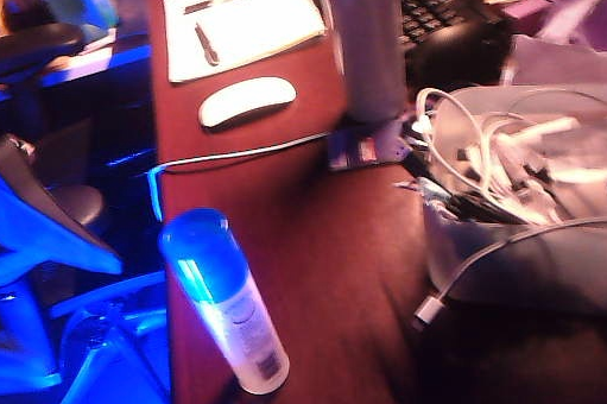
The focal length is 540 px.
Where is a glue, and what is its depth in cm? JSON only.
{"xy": [226, 301], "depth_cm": 30.1}
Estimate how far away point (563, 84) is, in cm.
41.6
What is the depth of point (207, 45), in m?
0.77
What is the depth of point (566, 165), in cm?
36.9
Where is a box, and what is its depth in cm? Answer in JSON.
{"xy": [538, 216], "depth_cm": 34.6}
